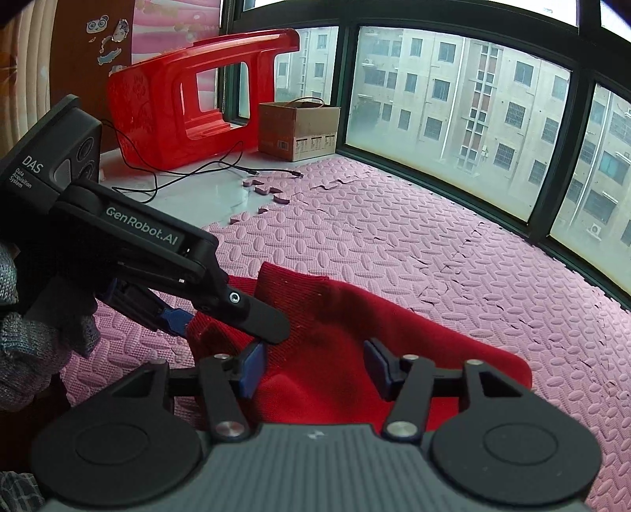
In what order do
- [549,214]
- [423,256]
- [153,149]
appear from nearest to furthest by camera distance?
[423,256] < [549,214] < [153,149]

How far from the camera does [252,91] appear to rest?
2.183ft

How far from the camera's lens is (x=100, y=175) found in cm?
55.4

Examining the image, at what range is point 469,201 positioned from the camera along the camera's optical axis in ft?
1.970

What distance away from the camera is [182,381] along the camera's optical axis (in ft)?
0.266

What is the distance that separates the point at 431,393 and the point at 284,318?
106 mm

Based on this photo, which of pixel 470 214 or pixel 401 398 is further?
pixel 470 214

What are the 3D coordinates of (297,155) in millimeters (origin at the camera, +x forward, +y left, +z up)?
(700, 45, 296)

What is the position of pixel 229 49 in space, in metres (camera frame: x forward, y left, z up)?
(0.540, 0.208, 0.548)

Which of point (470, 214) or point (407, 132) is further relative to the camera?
point (407, 132)

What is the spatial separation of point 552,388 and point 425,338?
8.25 inches

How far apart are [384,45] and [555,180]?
1.750 feet

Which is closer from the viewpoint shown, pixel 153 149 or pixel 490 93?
pixel 490 93

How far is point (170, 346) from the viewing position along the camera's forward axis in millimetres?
233

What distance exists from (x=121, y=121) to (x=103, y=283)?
29.05 inches

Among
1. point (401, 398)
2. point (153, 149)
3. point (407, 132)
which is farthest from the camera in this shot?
point (407, 132)

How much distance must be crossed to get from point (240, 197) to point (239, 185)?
0.202 feet

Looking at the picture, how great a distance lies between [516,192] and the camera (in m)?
0.526

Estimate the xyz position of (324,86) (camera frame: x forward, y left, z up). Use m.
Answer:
(0.746, -0.029, 0.557)

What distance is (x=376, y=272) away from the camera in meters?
0.353

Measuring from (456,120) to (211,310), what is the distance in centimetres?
68.2

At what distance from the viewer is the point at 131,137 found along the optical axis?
1.930 feet

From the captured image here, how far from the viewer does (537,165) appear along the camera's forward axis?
0.463 meters
